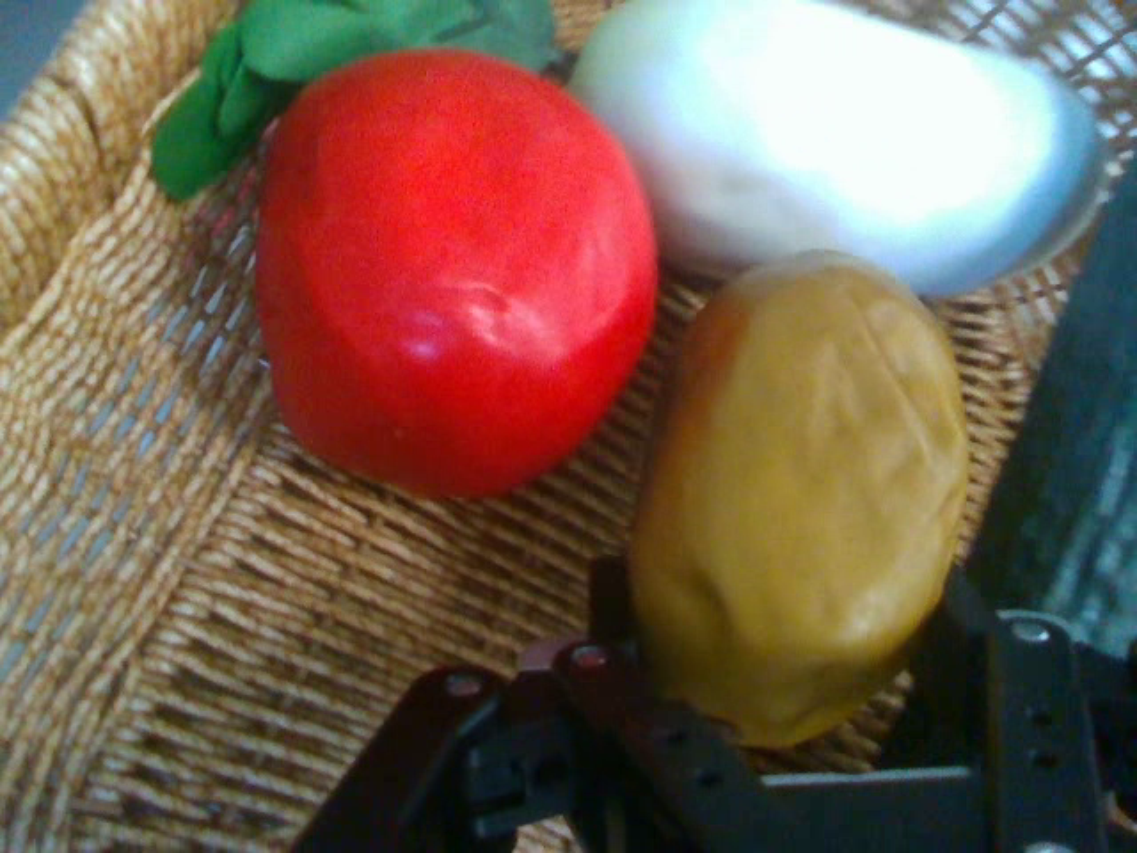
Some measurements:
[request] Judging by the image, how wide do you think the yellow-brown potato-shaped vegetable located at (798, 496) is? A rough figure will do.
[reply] 0.04 m.
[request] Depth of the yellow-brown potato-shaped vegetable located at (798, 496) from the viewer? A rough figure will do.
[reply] 0.15 m.
